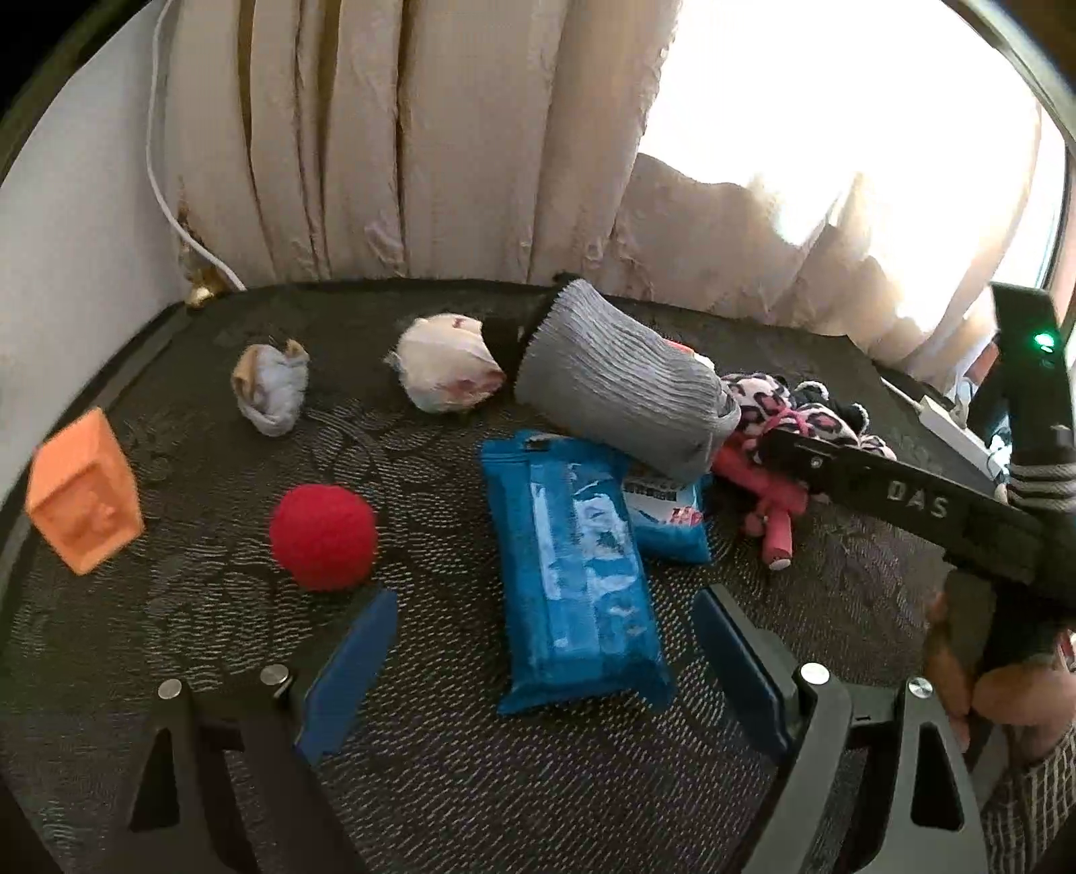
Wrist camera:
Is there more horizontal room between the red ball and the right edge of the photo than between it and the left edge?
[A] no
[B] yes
[B]

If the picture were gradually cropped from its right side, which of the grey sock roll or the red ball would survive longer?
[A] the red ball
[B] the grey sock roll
[A]

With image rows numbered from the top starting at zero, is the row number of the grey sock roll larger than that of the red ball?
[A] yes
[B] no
[B]

